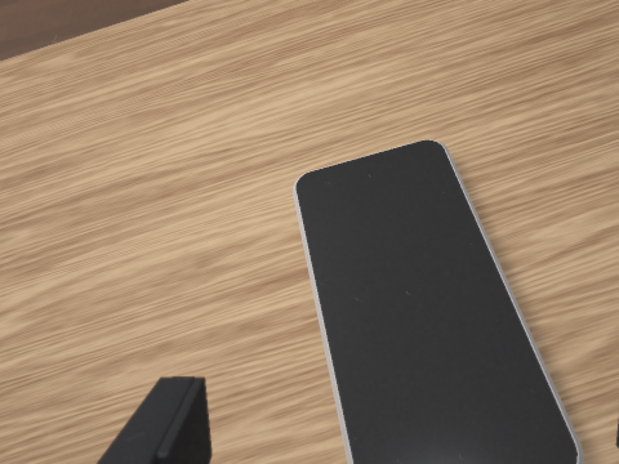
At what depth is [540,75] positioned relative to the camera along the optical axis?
0.841 ft

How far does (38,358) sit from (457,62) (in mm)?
233

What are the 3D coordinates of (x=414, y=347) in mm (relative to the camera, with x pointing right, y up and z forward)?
(36, -40, 188)

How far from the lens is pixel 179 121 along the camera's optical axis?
29.3 cm

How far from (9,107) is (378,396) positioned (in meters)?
0.28

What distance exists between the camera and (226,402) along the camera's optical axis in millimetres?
201

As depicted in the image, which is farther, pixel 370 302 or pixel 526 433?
pixel 370 302

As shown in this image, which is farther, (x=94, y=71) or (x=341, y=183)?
(x=94, y=71)

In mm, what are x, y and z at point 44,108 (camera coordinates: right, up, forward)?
(-152, 71, 325)

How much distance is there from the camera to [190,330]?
0.22 m

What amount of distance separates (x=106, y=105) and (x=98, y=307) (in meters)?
0.13

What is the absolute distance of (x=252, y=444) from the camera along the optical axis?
0.625 feet

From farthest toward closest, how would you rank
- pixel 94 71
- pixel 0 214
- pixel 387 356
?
pixel 94 71, pixel 0 214, pixel 387 356

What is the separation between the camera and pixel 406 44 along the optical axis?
28.9cm

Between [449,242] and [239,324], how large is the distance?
0.287ft

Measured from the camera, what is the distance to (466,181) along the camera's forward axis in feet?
0.76

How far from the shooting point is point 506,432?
6.55 inches
